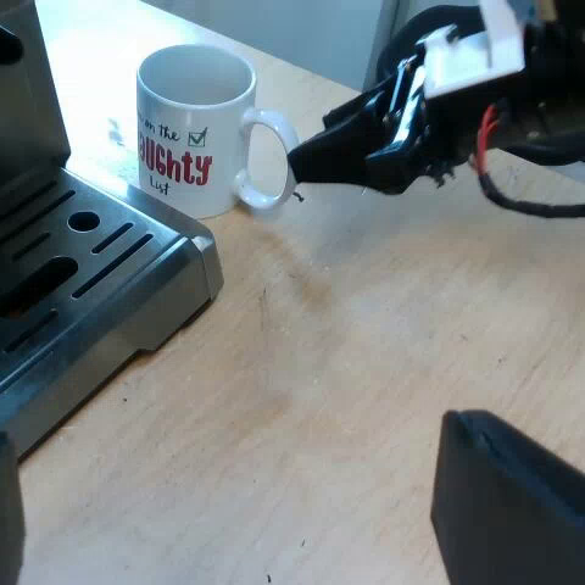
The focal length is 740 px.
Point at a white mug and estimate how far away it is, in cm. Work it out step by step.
Position in the image: (195, 122)
Opposite edges: (216, 45), (216, 215)
Apparent span = 215 - 45 = 170 px
True span ≈ 11.7 cm
Depth = focal length * true span / apparent span = 740 * 11.7 / 170 = 50.9 cm
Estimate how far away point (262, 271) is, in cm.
50.3
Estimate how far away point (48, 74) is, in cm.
44.1
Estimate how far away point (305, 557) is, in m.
0.37
